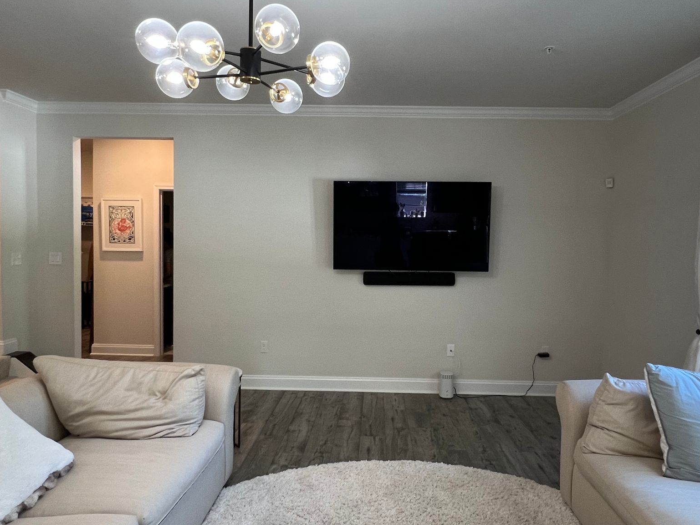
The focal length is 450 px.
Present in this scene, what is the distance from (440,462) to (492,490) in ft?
1.35

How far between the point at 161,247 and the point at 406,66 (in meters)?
3.80

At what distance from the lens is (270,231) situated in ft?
14.2

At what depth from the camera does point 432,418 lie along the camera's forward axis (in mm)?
3677

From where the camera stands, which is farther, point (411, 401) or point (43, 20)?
point (411, 401)

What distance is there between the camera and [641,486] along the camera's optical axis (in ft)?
5.89

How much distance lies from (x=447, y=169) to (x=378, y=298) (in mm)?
1383

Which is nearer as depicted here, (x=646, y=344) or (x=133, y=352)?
(x=646, y=344)

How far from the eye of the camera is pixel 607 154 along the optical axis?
411cm

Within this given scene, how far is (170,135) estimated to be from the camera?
4.39 metres

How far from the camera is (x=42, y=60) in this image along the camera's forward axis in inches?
130

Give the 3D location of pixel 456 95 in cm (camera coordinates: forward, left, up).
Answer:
(380, -92, 143)

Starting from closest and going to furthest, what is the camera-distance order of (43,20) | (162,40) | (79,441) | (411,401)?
(162,40)
(79,441)
(43,20)
(411,401)

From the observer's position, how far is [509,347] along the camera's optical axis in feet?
13.9

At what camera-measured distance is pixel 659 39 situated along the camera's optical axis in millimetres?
2663

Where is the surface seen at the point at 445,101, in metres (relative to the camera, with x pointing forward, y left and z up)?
(3.98, -0.86, 1.44)

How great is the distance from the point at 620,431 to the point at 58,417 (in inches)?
107

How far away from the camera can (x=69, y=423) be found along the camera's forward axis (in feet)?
7.31

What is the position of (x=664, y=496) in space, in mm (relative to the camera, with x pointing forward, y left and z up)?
(1710, -1230, -915)

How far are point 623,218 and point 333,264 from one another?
2.64 metres

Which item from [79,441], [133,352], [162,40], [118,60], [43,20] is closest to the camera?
[162,40]

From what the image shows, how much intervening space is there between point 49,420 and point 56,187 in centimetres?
308

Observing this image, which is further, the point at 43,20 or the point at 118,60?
the point at 118,60
